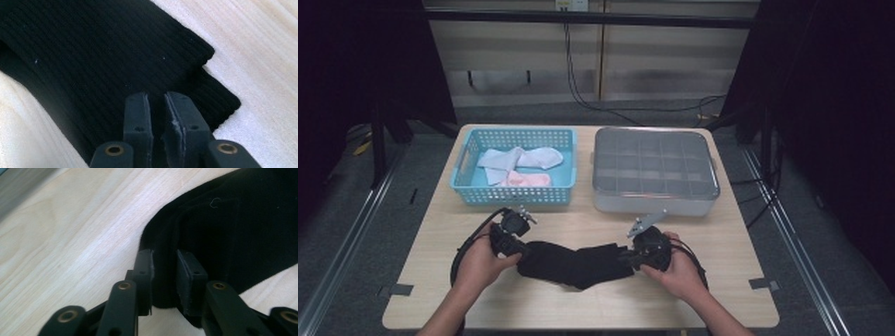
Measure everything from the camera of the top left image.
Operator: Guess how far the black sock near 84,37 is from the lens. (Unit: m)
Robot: 0.128 metres.
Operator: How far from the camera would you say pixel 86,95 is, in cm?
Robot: 10.7 centimetres.
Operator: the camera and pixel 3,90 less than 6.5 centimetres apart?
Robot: Nope.
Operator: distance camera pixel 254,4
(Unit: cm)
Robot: 13.8 centimetres.
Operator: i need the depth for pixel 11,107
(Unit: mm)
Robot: 129 millimetres.
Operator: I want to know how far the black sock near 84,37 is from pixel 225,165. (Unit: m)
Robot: 0.098 metres.
